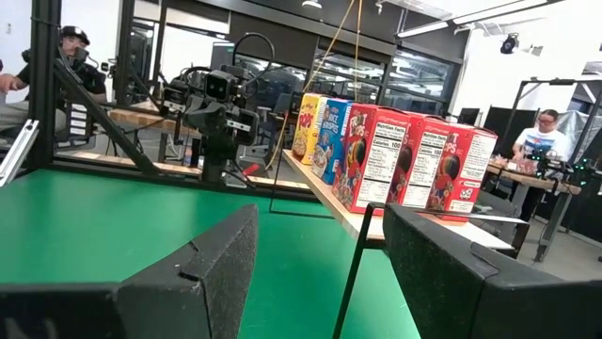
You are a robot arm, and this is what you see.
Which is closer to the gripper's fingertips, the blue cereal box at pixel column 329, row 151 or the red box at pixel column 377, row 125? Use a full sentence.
Measured against the blue cereal box at pixel column 329, row 151 and the red box at pixel column 377, row 125, the gripper tips sit closer to the red box.
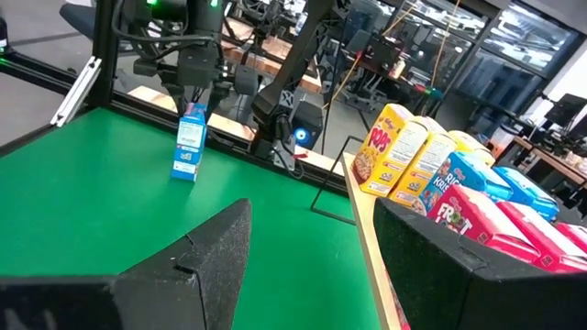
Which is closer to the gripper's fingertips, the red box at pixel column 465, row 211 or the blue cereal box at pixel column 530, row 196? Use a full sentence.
Measured against the red box at pixel column 465, row 211 and the blue cereal box at pixel column 530, row 196, the gripper tips sit closer to the red box.
